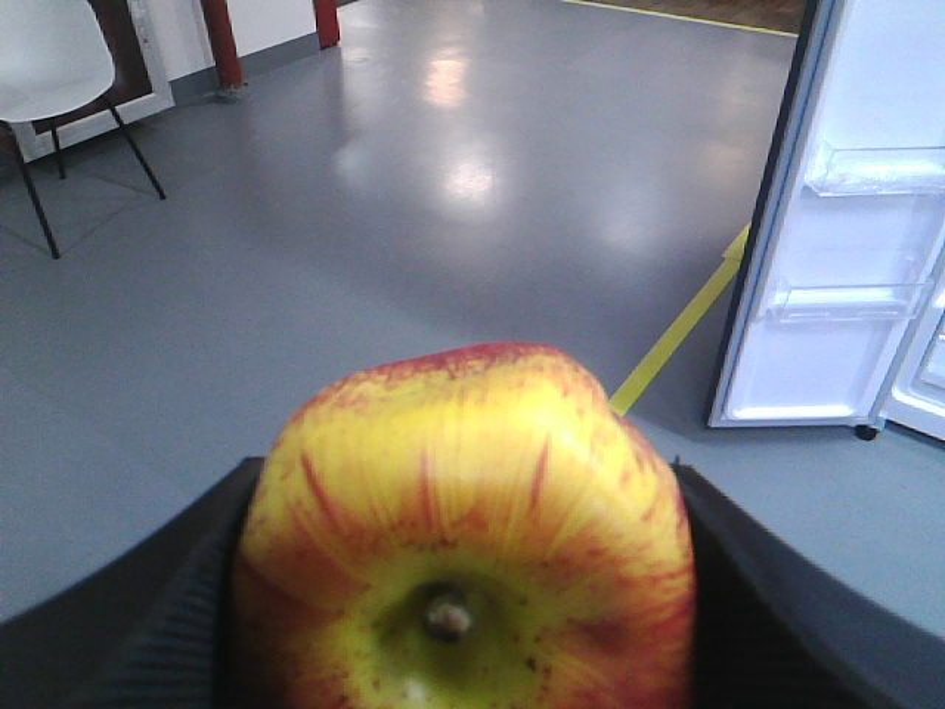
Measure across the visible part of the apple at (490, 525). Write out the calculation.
Physical size ≈ 5.8 cm
Opposite edges: (244, 525), (687, 525)
Apparent size = 687 − 244 = 443 px
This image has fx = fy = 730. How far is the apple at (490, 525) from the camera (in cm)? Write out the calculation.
Depth = focal length × physical size / apparent size = 730 × 5.8 / 443 = 9.6 cm
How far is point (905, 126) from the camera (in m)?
1.250
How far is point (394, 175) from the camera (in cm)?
290.5
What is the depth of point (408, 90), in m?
3.645
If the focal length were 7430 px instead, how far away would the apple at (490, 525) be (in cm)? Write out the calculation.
Depth = focal length × physical size / apparent size = 7430 × 5.8 / 443 = 97.3 cm
